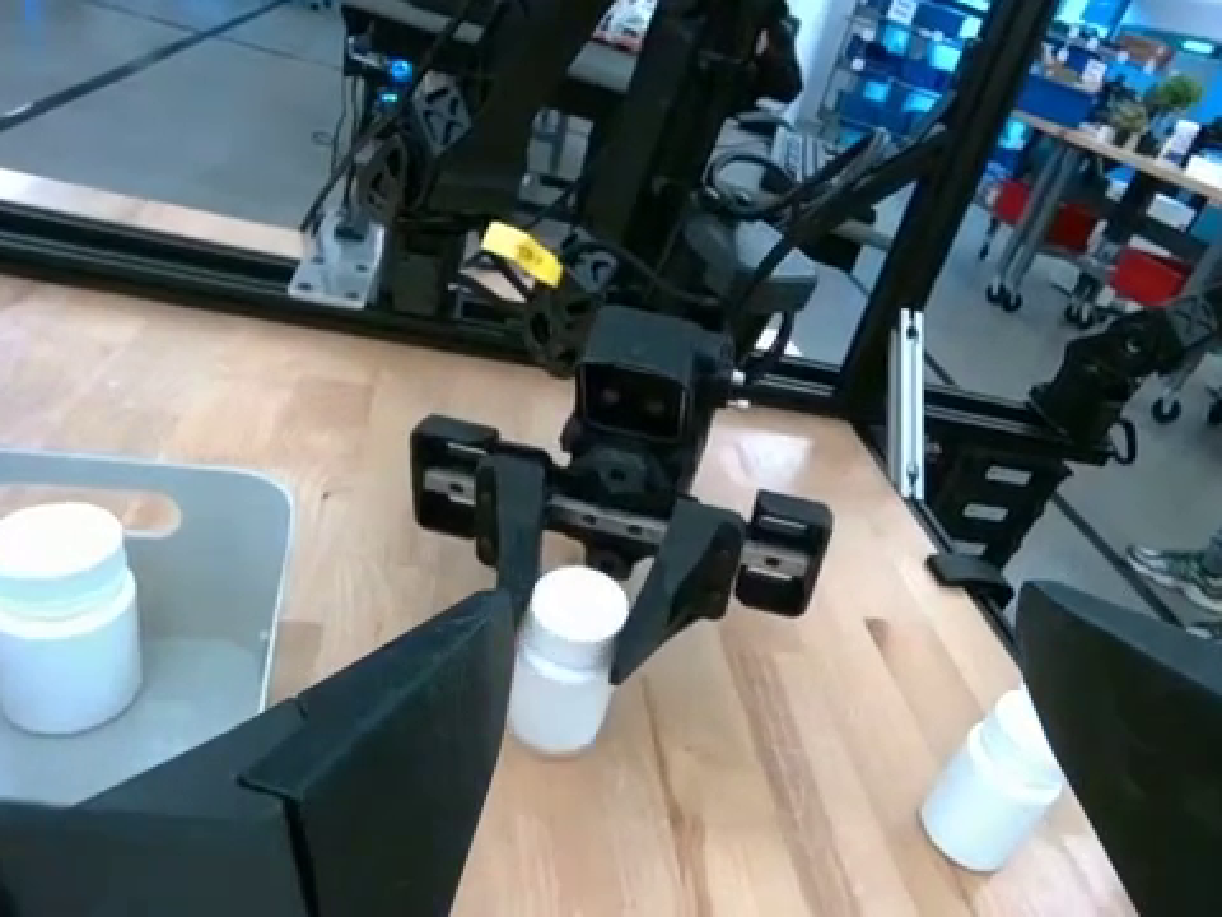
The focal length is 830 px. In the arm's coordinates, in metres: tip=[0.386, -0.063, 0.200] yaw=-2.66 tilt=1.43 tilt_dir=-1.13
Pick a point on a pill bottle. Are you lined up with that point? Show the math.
Pill bottle: at (57, 597)
Going straight down, the gripper lands: below the picture
Gap right in the picture: about -0.167 m
Gap up in the picture: about 0.109 m
Picture right, in the arm's axes = (cos(yaw), sin(yaw)) = (cos(-2.66), sin(-2.66)) = (-0.886, -0.463)
Picture up, in the arm's axes = (-sin(yaw), cos(yaw)) = (0.463, -0.886)
Move = gap right * picture right + gap up * picture up = -0.167 * (-0.886, -0.463) + 0.109 * (0.463, -0.886) = (0.198, -0.019) m
Target = tip + move = (0.386, -0.063) + (0.198, -0.019) = (0.584, -0.082) m
Length of the move = sqrt(0.198^2 + (-0.019)^2) = 0.199 m
Lined up (within 0.02 m)? 0.199 >= 0.02, so no
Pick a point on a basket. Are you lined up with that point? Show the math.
Basket: at (210, 564)
Going straight down, the gripper lands: below the picture
Gap right in the picture: about -0.149 m
Gap up in the picture: about 0.165 m
Picture right, in the arm's axes = (cos(yaw), sin(yaw)) = (cos(-2.66), sin(-2.66)) = (-0.886, -0.463)
Picture up, in the arm's axes = (-sin(yaw), cos(yaw)) = (0.463, -0.886)
Move = gap right * picture right + gap up * picture up = -0.149 * (-0.886, -0.463) + 0.165 * (0.463, -0.886) = (0.208, -0.077) m
Target = tip + move = (0.386, -0.063) + (0.208, -0.077) = (0.594, -0.140) m
Length of the move = sqrt(0.208^2 + (-0.077)^2) = 0.222 m
Lined up (within 0.02 m)? 0.222 >= 0.02, so no
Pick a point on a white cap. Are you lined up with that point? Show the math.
White cap: at (579, 615)
Going straight down, the gripper lands: below the picture
Gap right in the picture: about -0.012 m
Gap up in the picture: about 0.150 m
Picture right, in the arm's axes = (cos(yaw), sin(yaw)) = (cos(-2.66), sin(-2.66)) = (-0.886, -0.463)
Picture up, in the arm's axes = (-sin(yaw), cos(yaw)) = (0.463, -0.886)
Move = gap right * picture right + gap up * picture up = -0.012 * (-0.886, -0.463) + 0.150 * (0.463, -0.886) = (0.080, -0.127) m
Target = tip + move = (0.386, -0.063) + (0.080, -0.127) = (0.466, -0.190) m
Length of the move = sqrt(0.080^2 + (-0.127)^2) = 0.150 m
Lined up (within 0.02 m)? 0.150 >= 0.02, so no
